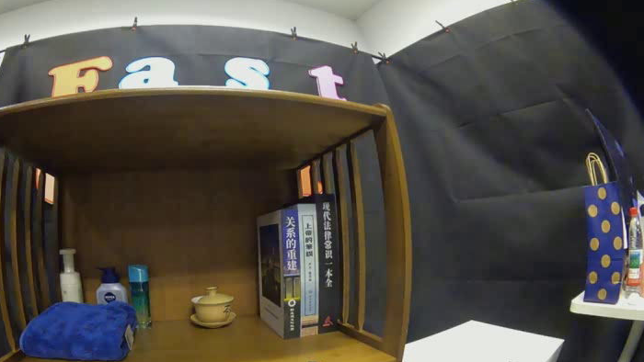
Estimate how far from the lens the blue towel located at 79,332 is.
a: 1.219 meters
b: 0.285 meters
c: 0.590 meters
b: 0.285 meters
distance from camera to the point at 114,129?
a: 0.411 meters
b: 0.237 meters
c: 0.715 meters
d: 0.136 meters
a: 0.411 meters
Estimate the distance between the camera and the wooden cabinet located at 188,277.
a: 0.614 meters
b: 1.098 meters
a: 0.614 meters
